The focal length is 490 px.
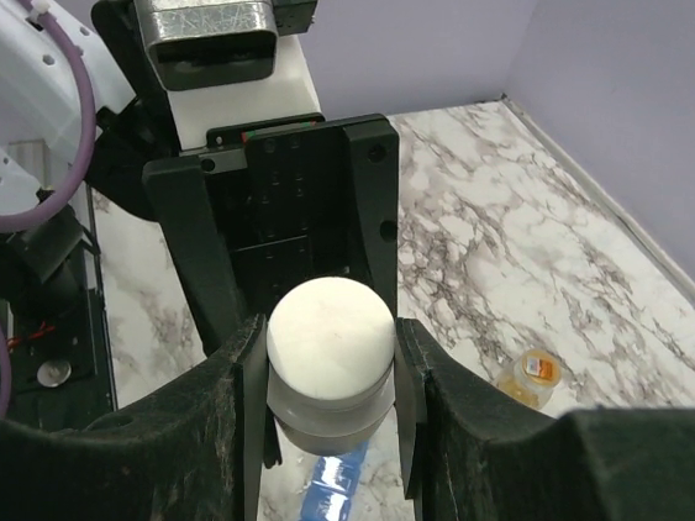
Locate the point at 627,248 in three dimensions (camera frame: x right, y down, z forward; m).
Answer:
(0.404, -0.017, 0.689)

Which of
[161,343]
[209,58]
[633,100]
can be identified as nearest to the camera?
[209,58]

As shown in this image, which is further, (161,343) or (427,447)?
(161,343)

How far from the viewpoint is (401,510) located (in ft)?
1.433

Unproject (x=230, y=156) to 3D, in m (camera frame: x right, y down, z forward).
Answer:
(-0.048, -0.043, 0.200)

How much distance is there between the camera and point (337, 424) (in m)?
0.140

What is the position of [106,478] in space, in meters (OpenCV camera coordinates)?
(-0.024, 0.021, 0.048)

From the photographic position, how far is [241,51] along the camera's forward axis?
0.546 feet

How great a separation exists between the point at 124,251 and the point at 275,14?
1.597ft

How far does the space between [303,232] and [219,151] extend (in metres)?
0.052

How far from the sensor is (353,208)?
0.209m

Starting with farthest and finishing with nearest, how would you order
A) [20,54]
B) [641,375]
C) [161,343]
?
[641,375]
[161,343]
[20,54]

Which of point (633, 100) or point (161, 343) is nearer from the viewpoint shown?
point (161, 343)

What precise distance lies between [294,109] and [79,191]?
53.4cm

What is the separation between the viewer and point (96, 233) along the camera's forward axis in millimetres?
596

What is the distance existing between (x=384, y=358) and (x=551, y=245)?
60.5cm

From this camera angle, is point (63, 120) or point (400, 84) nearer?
point (63, 120)

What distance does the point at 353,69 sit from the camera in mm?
780

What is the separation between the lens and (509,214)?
704 mm

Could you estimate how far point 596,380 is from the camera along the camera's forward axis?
544 millimetres

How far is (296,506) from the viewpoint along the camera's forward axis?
0.429 m

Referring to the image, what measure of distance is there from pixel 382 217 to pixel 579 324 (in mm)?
484

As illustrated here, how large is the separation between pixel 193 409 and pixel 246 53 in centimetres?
13.0
